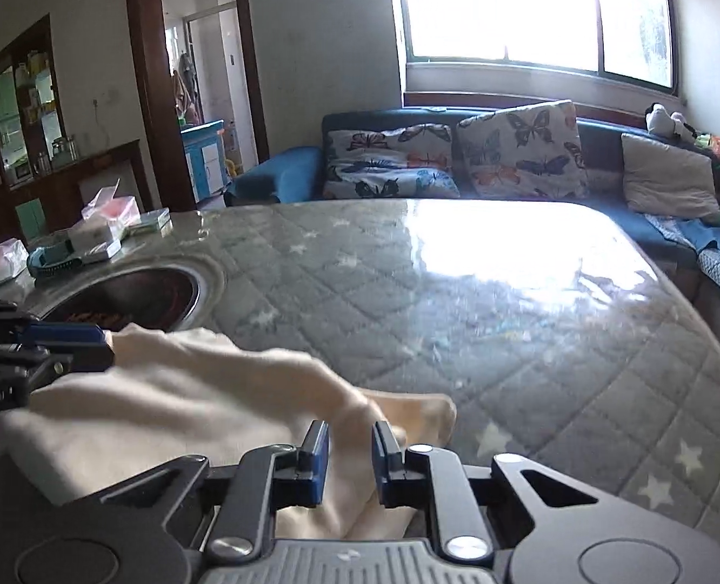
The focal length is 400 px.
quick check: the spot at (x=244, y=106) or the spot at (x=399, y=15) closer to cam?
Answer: spot at (x=399, y=15)
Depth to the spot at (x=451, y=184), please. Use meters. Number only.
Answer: 1.70
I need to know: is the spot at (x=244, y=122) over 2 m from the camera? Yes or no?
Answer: Yes.
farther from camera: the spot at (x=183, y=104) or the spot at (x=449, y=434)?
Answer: spot at (x=183, y=104)
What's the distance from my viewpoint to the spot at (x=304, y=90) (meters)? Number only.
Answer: 1.99
